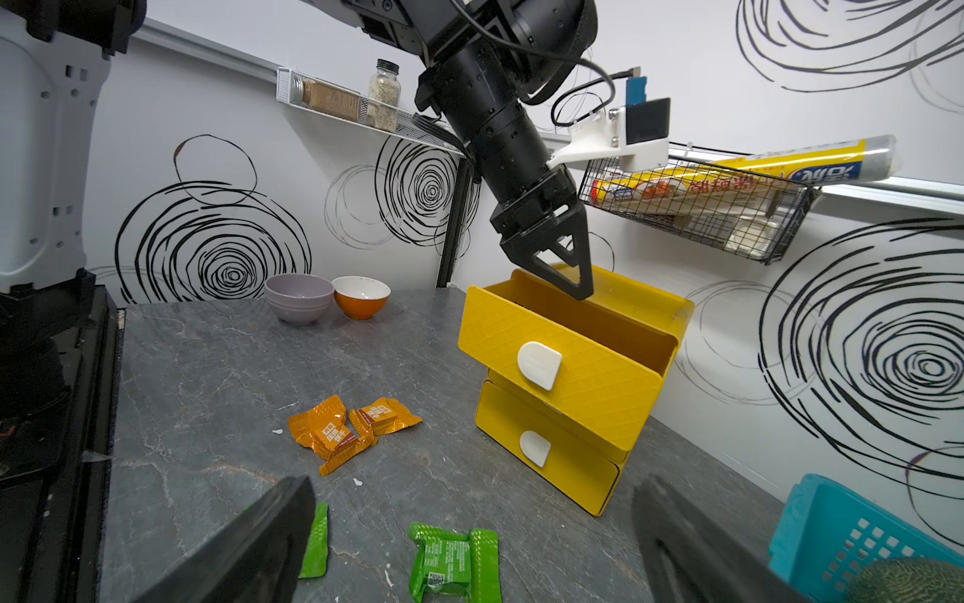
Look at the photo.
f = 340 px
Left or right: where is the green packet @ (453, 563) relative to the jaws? Left
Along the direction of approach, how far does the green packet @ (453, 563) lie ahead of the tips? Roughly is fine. ~10 cm
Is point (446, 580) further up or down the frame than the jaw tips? Down
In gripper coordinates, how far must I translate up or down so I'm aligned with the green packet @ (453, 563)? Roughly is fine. Down: 24 cm
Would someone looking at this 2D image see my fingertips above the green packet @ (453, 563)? Yes
